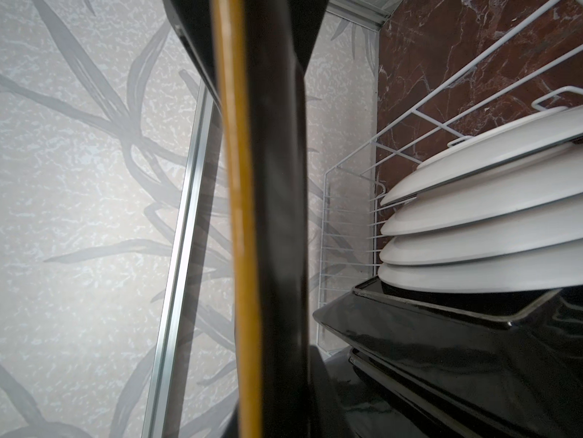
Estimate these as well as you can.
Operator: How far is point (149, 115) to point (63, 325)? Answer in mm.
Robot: Best guess: 371 millimeters.
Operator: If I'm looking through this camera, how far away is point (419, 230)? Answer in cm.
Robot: It's roughly 18.3 centimeters from the lens.
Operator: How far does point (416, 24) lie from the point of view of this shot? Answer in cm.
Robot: Approximately 49.1 centimeters.
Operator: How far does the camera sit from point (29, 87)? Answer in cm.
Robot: I'd say 42.3 centimeters.
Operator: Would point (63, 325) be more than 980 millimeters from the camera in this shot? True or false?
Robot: false
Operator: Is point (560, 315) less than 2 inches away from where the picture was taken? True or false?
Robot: false
